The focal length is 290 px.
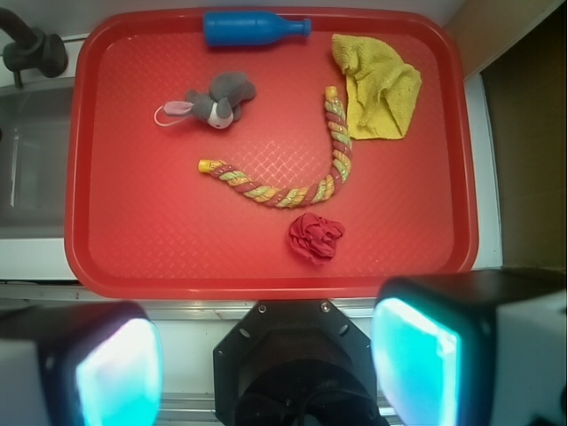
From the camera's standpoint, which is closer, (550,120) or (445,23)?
(550,120)

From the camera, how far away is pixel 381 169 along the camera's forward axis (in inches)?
11.81

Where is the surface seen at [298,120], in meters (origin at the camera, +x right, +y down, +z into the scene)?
(0.030, -0.100, 0.301)

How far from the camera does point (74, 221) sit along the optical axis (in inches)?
10.79

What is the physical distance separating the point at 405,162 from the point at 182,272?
253 mm

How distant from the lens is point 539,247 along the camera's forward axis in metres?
0.266

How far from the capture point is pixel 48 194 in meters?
0.291

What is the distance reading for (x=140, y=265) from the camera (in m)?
0.285

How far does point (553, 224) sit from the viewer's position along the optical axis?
0.251 metres

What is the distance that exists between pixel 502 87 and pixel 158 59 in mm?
378

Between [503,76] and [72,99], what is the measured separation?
462 millimetres

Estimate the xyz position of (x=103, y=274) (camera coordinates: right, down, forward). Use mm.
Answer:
(-162, 56, 279)

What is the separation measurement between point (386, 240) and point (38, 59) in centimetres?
40.5

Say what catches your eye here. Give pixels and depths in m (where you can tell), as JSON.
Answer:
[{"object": "gray animal", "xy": [214, 101], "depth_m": 0.275}, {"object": "red tray", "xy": [134, 240], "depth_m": 0.287}, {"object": "braided rope", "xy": [291, 197]}]

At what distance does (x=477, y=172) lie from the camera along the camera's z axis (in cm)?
31.4

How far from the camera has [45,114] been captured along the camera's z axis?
0.298m
